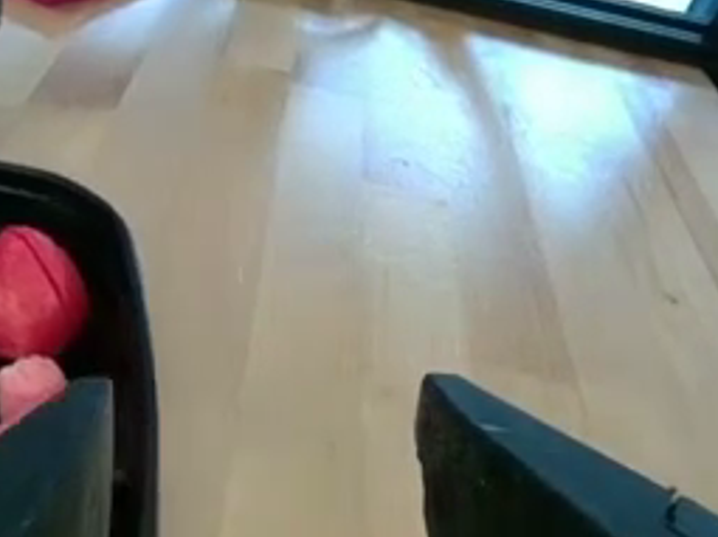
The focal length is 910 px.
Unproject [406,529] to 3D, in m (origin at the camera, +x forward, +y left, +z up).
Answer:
(0.324, -0.015, -0.090)

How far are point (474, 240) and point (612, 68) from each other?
315mm

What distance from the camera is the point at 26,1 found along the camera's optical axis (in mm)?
576

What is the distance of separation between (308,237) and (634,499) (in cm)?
37.7

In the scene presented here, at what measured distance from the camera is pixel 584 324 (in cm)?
45.8

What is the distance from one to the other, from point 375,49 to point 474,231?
217 millimetres

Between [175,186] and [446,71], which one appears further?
[446,71]

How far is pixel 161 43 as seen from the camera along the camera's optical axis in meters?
0.579

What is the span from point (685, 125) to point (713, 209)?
0.383ft

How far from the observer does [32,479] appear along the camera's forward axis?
0.074m

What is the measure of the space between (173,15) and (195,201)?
0.227m

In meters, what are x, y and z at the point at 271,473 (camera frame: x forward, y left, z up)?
(0.325, 0.032, -0.073)

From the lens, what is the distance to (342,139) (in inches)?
21.31

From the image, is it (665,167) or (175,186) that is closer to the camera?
(175,186)

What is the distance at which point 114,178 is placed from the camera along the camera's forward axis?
44.4cm

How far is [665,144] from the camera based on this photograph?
2.155 feet

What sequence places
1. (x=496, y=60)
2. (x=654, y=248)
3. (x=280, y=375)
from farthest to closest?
(x=496, y=60) > (x=654, y=248) > (x=280, y=375)

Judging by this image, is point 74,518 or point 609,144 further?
point 609,144

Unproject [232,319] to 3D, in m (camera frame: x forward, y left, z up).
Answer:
(0.386, 0.055, -0.022)

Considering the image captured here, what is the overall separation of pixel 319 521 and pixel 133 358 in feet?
0.286

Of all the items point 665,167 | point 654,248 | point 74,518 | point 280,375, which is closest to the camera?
point 74,518

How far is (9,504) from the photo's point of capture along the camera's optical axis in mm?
69

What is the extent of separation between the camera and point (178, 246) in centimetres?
41.5
